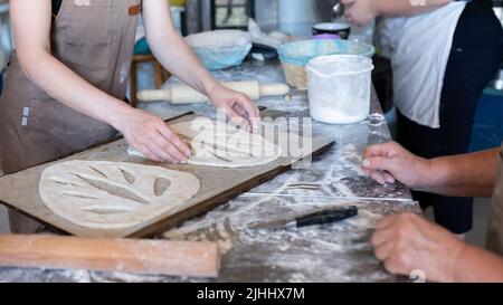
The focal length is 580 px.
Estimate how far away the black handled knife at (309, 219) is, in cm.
106.3
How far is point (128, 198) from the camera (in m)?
1.17
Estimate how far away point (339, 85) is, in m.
1.60
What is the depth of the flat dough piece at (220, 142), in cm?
141.9
